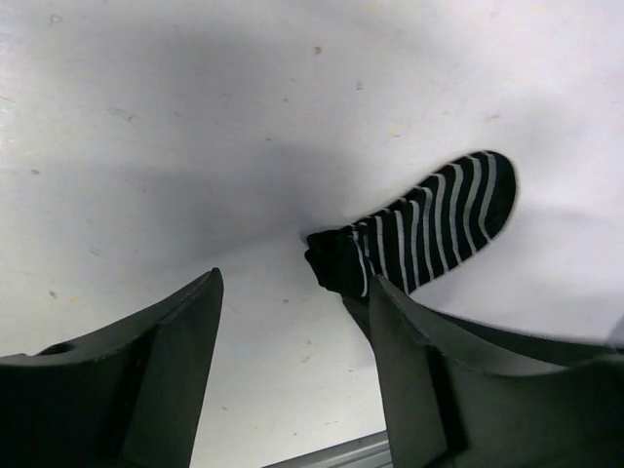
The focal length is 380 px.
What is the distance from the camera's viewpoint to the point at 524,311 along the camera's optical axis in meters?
0.370

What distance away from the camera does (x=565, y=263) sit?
0.362m

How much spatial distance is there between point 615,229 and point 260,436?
0.386 meters

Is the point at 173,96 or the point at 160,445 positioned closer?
the point at 160,445

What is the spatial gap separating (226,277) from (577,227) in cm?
31.7

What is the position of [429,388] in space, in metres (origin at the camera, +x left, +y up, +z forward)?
(-0.024, -0.031, 0.077)

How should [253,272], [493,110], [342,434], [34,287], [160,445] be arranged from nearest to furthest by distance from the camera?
[160,445] < [34,287] < [253,272] < [493,110] < [342,434]

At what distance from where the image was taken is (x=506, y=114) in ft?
0.727

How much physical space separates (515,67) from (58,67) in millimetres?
214

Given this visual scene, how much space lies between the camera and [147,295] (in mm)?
171

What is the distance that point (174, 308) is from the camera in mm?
104

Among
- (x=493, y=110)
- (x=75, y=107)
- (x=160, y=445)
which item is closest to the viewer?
(x=160, y=445)

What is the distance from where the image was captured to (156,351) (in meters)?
0.087

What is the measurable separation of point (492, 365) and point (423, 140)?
0.516 ft

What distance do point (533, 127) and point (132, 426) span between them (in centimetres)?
26.3

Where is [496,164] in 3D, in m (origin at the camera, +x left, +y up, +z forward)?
(-0.115, 0.045, 0.235)

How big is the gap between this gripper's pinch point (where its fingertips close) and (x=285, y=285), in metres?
0.058

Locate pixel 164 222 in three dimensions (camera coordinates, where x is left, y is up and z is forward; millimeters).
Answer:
(61, 6, 158)

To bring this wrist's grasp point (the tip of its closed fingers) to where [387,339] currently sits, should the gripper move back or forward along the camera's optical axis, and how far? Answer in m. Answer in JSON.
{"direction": "back", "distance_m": 0.031}

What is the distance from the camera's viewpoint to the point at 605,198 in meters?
0.332

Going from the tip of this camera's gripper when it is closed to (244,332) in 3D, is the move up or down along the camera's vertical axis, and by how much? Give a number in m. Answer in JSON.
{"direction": "down", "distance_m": 0.036}

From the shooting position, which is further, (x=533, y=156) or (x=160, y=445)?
(x=533, y=156)

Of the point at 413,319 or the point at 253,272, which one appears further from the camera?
the point at 253,272

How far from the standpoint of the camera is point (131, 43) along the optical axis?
12.3cm

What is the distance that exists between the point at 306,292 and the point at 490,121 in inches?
5.68

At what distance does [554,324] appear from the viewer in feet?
1.398

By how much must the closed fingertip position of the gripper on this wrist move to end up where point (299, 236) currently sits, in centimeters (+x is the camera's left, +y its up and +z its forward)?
(0.0, 1.8, 4.5)
